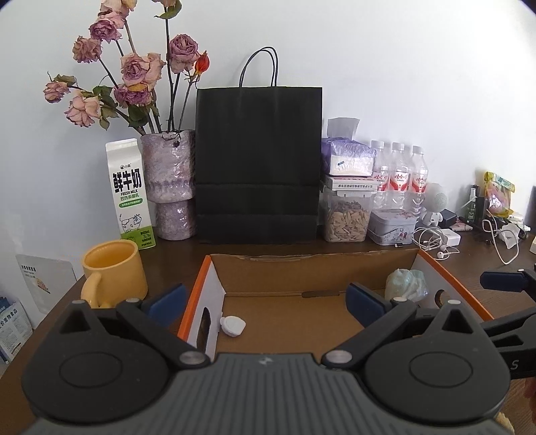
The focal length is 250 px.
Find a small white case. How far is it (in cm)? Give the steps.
Position in the image: (232, 326)
Edge pixels: (220, 319), (243, 331)
Size in pixels = √((243 - 220)² + (331 - 319)²) = 26 px
Actual size ≈ 3.1 cm
Distance from the camera = focal length × actual size / size in pixels = 250 × 3.1 / 26 = 29.8 cm
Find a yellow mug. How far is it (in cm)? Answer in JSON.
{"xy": [112, 274], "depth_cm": 28.4}
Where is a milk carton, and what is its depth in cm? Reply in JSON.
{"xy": [131, 193], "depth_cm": 44.4}
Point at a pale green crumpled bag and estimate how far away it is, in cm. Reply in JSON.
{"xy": [405, 283], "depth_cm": 29.3}
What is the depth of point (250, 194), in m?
0.502
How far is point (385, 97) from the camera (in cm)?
52.5
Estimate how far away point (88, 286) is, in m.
0.251
